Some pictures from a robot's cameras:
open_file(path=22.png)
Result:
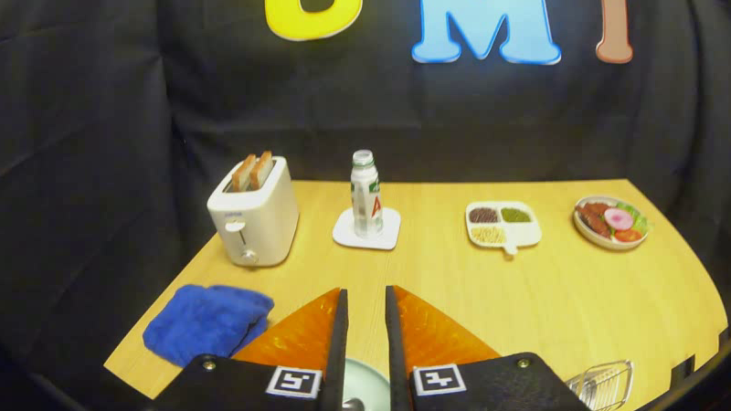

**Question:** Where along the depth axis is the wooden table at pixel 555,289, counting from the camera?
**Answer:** 42.9 centimetres

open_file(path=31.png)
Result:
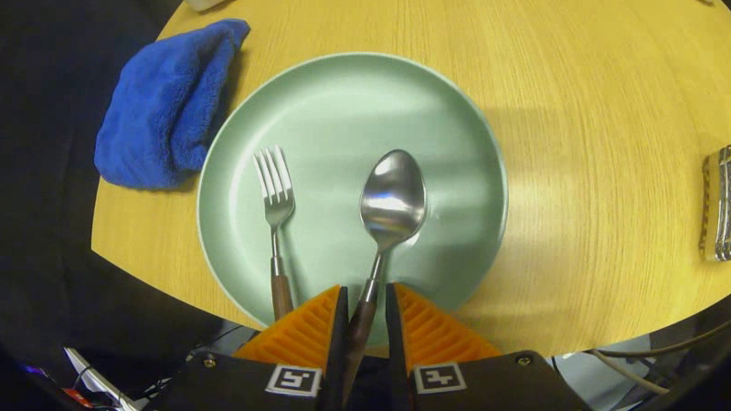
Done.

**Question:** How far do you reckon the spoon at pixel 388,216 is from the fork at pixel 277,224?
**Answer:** 7.4 centimetres

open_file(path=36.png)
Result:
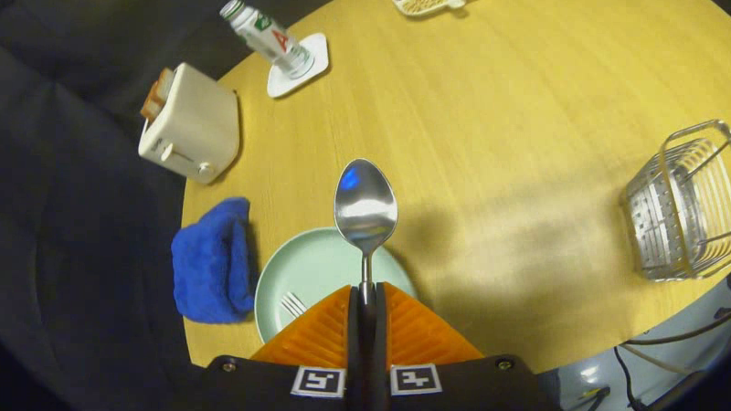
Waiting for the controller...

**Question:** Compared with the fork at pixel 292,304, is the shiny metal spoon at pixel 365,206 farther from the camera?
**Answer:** no

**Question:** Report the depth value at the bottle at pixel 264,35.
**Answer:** 38.0 centimetres

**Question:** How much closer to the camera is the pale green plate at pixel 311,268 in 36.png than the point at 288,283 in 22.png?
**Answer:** 19.3 centimetres

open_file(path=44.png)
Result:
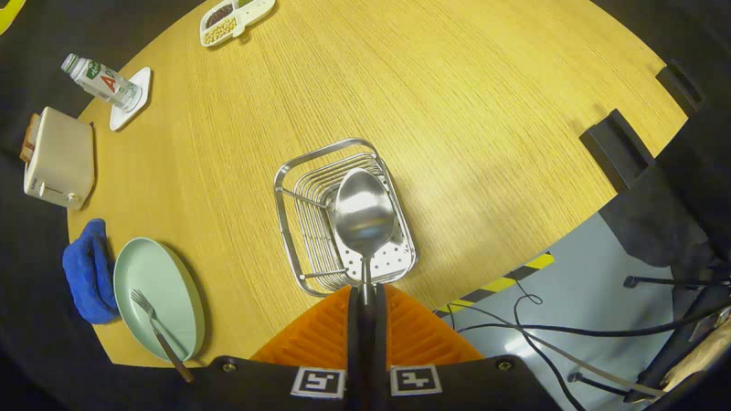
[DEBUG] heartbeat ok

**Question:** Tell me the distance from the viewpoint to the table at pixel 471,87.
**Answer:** 26.6 centimetres

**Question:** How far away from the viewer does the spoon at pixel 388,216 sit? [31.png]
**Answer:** 17.2 centimetres

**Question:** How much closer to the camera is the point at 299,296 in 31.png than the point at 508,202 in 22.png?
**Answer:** 49.4 centimetres

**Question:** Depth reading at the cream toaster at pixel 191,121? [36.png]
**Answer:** 39.7 centimetres

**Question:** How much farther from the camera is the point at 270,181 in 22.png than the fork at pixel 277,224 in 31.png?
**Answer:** 35.7 centimetres

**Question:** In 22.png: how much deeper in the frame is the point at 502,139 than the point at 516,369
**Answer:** 63.7 centimetres

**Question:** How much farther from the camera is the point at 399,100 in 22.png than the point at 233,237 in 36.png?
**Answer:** 32.9 centimetres

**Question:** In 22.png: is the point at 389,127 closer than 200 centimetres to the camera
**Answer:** yes

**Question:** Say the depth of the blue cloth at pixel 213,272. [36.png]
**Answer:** 33.8 centimetres

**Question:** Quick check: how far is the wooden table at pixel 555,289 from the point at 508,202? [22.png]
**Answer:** 30.9 centimetres

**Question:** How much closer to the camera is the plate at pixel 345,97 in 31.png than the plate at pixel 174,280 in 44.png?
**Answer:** 11.7 centimetres

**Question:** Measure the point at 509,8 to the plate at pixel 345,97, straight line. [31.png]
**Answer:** 18.1 centimetres

